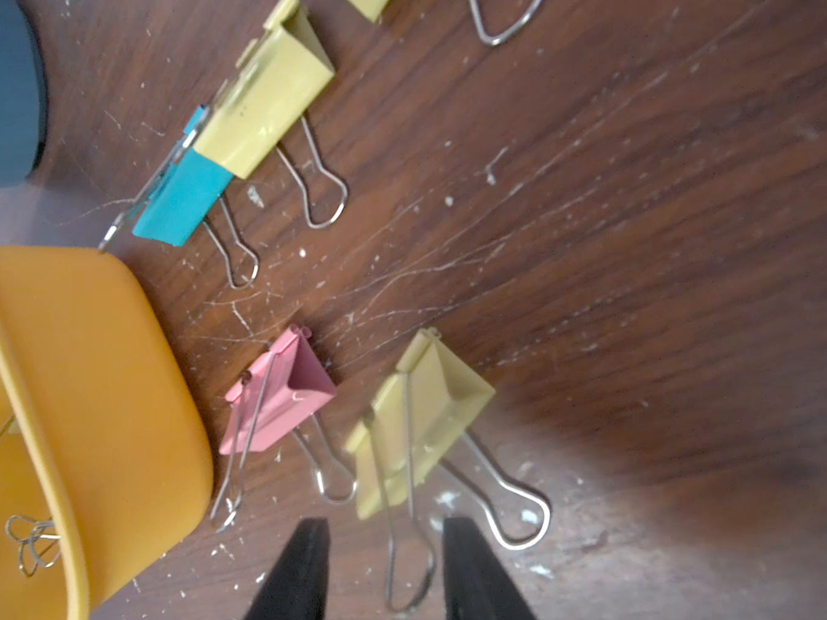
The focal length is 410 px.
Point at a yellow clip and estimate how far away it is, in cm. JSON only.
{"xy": [284, 65], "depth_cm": 12.4}
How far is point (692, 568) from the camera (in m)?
0.096
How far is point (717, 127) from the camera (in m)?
0.083
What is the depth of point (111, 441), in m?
0.151
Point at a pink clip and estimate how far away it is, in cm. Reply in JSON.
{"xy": [300, 388], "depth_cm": 14.2}
